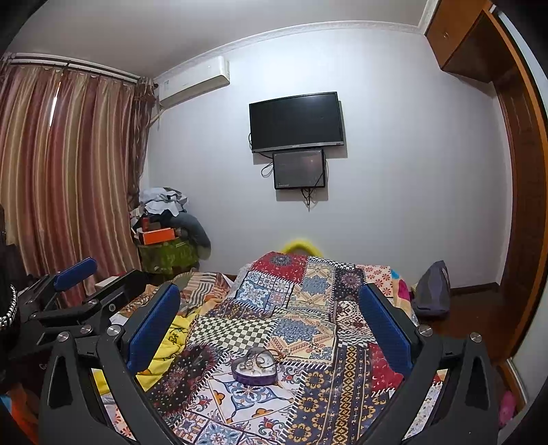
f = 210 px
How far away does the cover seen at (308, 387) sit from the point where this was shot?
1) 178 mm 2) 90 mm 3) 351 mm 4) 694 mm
3
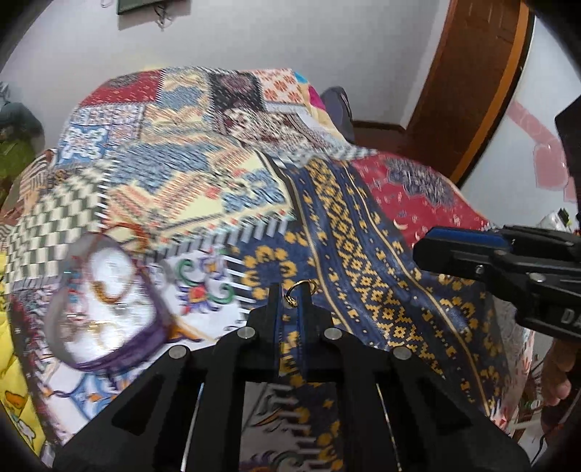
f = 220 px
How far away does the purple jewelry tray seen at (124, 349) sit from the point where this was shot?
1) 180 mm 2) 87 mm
2
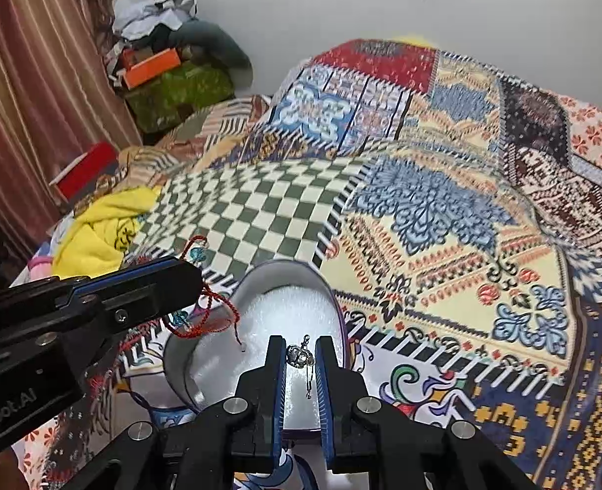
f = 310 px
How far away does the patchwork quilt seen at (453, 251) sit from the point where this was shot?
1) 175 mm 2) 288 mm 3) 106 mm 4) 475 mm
1
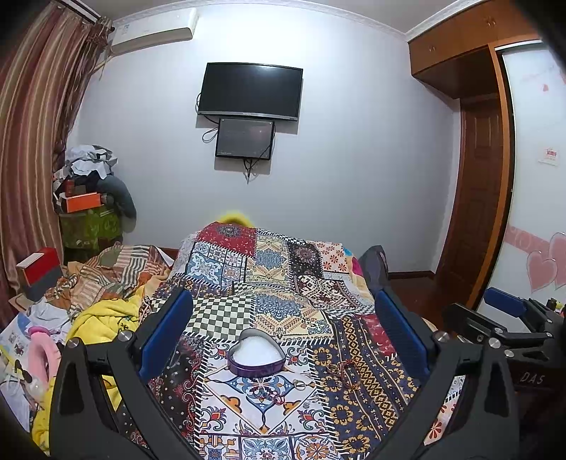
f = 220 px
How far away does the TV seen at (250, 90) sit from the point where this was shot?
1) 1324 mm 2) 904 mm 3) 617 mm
1
